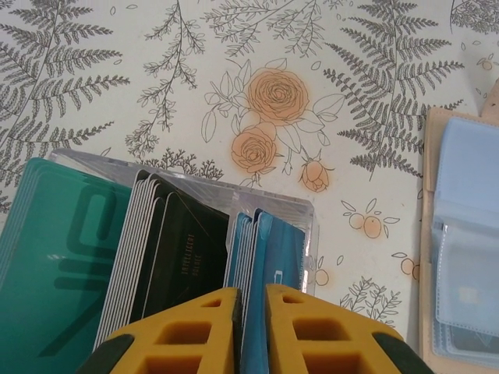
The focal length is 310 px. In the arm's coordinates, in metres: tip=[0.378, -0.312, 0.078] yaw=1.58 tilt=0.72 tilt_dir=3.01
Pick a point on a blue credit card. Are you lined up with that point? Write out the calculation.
Blue credit card: pixel (274, 264)
Spot straight below the gripper: (246, 296)
Gap right in the picture ~ 0.013 m
Gap up in the picture ~ 0.011 m
Picture right, in the arm's axes = (cos(yaw), sin(yaw)) = (cos(1.58), sin(1.58)) = (-0.009, 1.000)
Picture up, in the arm's axes = (-sin(yaw), cos(yaw)) = (-1.000, -0.009)
Move = gap right * picture right + gap up * picture up = 0.013 * (-0.009, 1.000) + 0.011 * (-1.000, -0.009) = (-0.011, 0.013) m
New position = tip + move = (0.378, -0.312) + (-0.011, 0.013) = (0.367, -0.299) m
Length of the move = sqrt((-0.011)**2 + 0.013**2) = 0.017 m
Lined up (within 0.02 m)? 0.017 < 0.02, so yes
